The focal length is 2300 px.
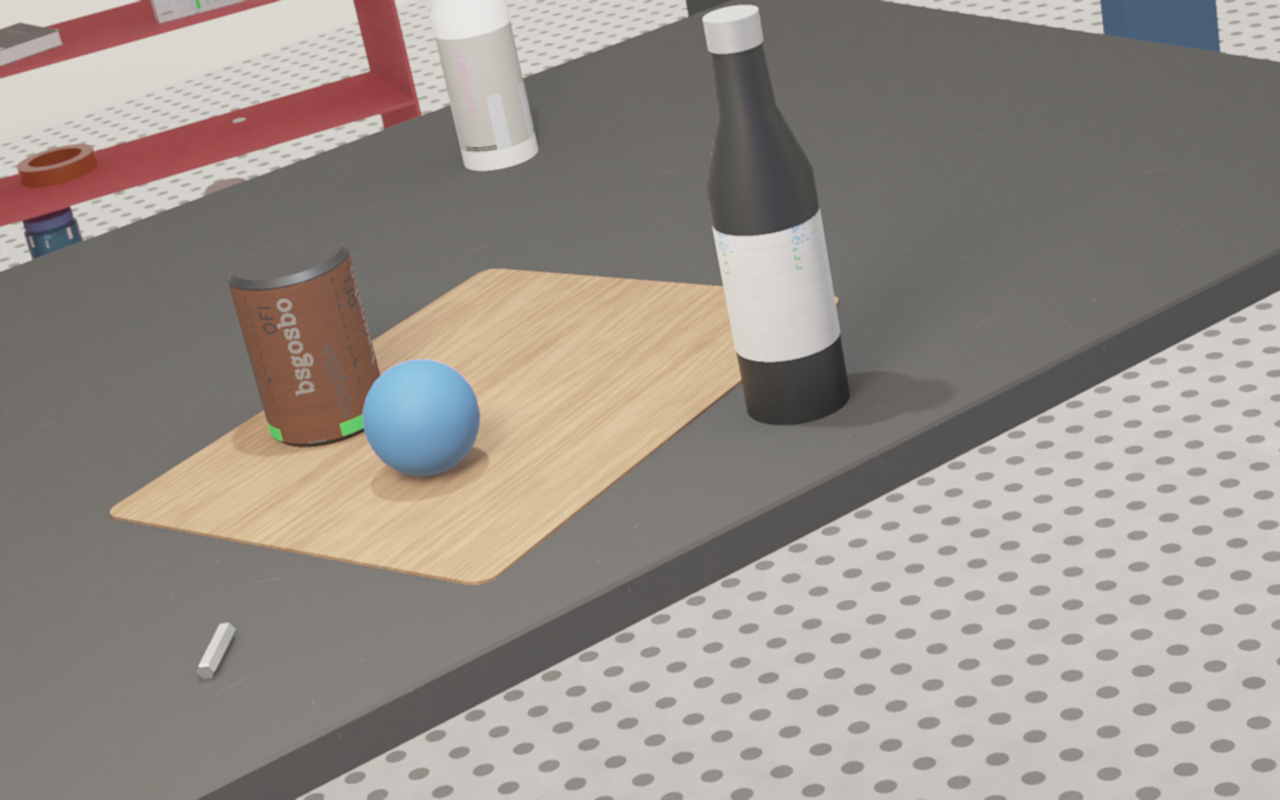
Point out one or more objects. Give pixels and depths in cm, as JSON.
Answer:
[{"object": "can", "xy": [306, 339], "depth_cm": 135.5}, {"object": "ball", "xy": [421, 417], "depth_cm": 127.9}]

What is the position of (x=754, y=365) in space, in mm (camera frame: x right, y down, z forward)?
(64, -19, 1289)

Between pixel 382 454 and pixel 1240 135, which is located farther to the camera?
pixel 1240 135

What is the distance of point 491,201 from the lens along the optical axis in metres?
1.759

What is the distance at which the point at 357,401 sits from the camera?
54.42 inches

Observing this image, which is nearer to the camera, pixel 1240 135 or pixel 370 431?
pixel 370 431

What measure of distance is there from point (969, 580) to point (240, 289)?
5.535ft

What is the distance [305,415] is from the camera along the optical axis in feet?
4.511

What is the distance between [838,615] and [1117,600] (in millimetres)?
342

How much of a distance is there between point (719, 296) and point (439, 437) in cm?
27.6

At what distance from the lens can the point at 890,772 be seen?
99.75 inches

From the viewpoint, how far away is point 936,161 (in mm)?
1652

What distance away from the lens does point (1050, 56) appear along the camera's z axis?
1.828 meters

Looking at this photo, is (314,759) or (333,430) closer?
(314,759)

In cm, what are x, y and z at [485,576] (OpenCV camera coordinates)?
(-8.0, 9.1, 119.3)

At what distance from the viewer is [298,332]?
4.439 ft

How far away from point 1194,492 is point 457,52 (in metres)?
1.516

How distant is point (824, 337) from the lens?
4.205 ft
